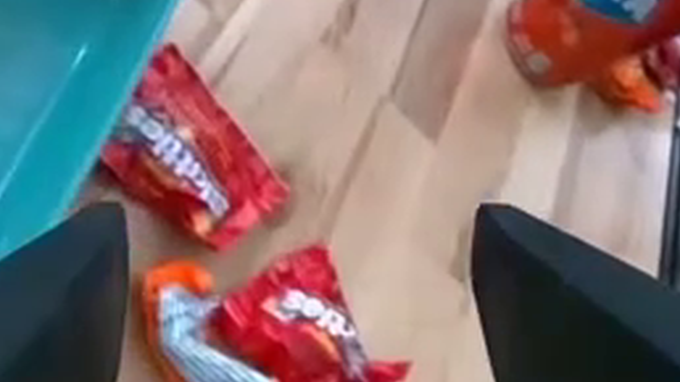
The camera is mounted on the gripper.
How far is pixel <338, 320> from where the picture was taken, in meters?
0.358 meters.
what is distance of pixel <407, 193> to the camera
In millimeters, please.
442 millimeters.
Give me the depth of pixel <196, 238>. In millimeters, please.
337 millimeters.
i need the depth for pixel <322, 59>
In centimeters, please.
43.5 centimeters.
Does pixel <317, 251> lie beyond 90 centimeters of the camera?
No.
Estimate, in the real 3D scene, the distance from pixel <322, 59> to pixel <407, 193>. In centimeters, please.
8.0 centimeters.
